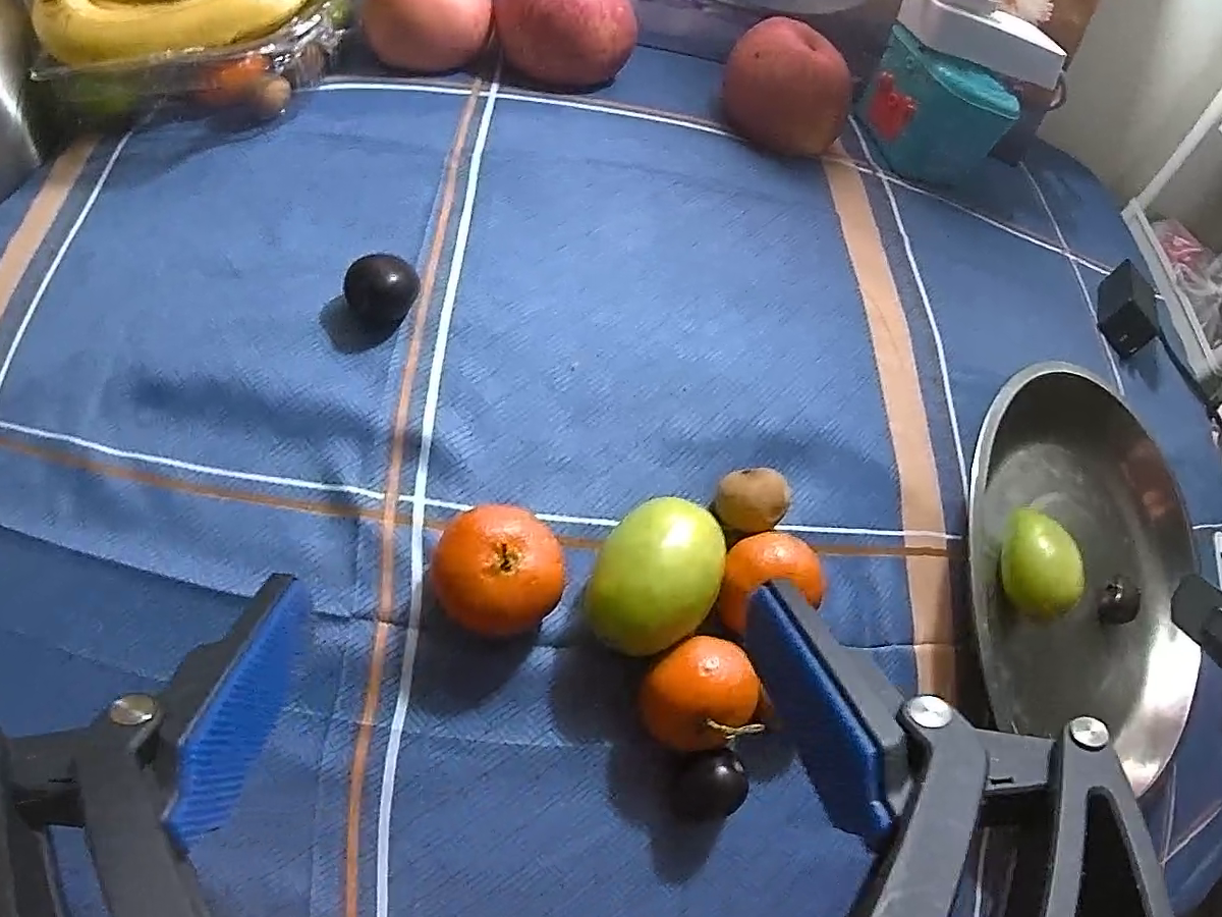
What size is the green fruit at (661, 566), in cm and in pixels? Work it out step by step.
True span ~ 4.9 cm
Opposite edges: (625, 652), (689, 502)
Span in pixels = sqrt((689 - 625)**2 + (652 - 502)**2) = 163 px
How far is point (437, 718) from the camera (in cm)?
17.7
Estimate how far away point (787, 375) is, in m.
0.244
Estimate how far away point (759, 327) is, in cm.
25.4
